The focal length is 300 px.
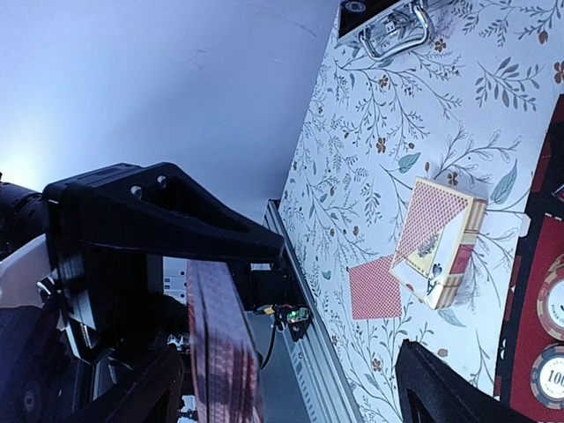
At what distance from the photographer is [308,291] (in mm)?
455

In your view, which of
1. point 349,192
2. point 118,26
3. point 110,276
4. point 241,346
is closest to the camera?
point 241,346

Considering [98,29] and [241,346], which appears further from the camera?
[98,29]

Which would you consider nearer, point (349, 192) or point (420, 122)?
point (420, 122)

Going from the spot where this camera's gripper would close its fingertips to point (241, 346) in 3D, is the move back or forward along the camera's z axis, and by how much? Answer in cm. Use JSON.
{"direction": "back", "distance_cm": 2.2}

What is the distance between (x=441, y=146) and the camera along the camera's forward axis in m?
0.230

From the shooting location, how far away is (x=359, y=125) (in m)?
0.355

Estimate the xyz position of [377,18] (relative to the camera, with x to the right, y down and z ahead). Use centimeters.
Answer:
(10.1, -20.5, 26.8)

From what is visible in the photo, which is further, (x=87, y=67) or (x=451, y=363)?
(x=87, y=67)

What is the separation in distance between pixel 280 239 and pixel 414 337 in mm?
197

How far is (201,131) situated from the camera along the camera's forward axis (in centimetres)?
55.9

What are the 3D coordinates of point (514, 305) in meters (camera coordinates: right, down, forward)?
(0.153, 0.063, 0.152)

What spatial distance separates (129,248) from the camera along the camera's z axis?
0.331 ft

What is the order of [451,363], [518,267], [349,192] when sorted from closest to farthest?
1. [518,267]
2. [451,363]
3. [349,192]

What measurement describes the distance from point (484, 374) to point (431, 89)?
9.64 inches

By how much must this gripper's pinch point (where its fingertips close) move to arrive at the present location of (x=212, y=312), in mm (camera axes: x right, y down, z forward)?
(-22, -23, -12)

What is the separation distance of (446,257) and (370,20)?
0.257 m

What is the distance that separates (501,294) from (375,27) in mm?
289

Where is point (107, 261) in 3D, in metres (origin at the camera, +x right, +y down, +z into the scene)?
(-0.078, 0.023, 0.116)

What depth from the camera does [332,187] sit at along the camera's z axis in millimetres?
413

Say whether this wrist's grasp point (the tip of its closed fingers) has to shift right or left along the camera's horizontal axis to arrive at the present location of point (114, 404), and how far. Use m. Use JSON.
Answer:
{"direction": "left", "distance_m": 0.044}

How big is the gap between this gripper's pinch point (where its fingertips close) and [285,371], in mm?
487

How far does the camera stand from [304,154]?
51.3 centimetres

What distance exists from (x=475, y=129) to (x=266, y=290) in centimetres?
39.4

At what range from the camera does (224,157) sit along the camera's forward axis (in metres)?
0.604

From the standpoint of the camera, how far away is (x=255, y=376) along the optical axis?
0.071 meters

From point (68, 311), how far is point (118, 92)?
48.3 centimetres
